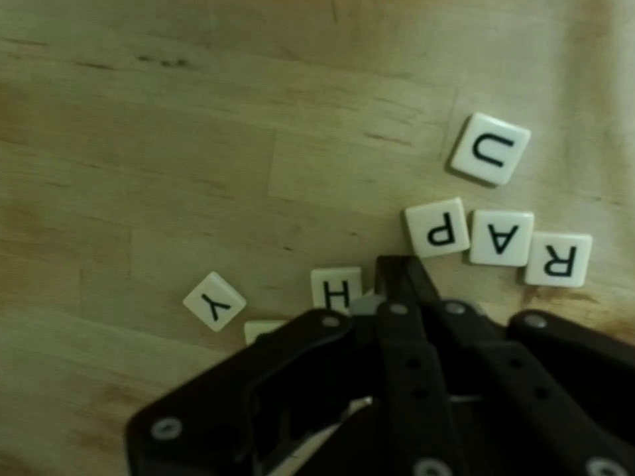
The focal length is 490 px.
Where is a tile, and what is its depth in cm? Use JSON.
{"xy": [494, 140], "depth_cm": 15.2}
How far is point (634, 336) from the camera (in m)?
0.170
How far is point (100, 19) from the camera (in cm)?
16.3
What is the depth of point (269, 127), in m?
0.166
